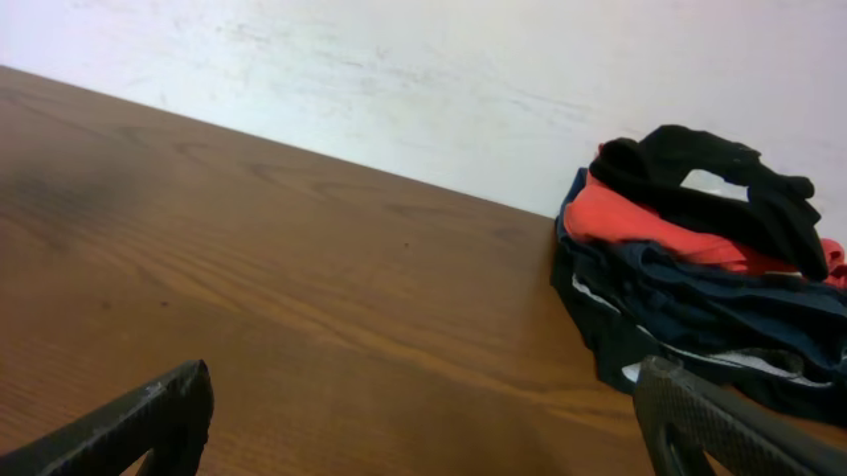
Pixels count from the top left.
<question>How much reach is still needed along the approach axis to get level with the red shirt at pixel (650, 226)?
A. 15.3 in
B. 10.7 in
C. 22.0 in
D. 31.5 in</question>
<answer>B</answer>
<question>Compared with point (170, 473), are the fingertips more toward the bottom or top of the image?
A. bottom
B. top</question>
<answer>B</answer>
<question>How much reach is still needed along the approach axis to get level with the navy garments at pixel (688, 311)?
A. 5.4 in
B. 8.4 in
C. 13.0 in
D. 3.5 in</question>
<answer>B</answer>
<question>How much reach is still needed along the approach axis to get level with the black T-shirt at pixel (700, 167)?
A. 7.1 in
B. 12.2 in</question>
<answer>B</answer>
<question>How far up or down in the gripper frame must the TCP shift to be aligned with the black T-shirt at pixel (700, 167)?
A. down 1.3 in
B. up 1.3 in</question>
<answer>A</answer>
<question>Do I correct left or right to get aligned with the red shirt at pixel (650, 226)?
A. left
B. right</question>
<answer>B</answer>
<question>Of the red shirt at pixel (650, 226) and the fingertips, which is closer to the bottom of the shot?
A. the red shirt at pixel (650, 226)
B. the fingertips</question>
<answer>B</answer>
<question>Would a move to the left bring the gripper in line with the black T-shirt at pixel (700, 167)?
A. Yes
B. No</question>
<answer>B</answer>
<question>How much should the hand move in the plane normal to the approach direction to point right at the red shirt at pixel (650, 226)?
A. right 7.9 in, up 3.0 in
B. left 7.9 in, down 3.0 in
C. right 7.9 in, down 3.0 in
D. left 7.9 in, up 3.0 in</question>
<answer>C</answer>
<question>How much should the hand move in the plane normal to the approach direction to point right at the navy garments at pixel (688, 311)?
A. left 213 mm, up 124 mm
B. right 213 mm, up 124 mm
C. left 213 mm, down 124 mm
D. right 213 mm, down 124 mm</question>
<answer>D</answer>
